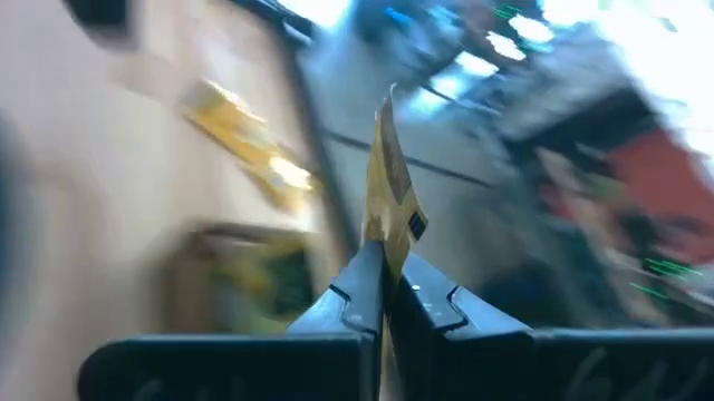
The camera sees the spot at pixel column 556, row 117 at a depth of 10.0 feet.
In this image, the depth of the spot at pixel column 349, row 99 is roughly 8.4 feet.
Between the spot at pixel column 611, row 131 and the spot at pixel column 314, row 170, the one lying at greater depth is the spot at pixel column 611, row 131.
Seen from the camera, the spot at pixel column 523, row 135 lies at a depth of 10.5 feet.
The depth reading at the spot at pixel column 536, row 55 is 10.2 feet.
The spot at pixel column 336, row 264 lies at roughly 1.2 feet from the camera.
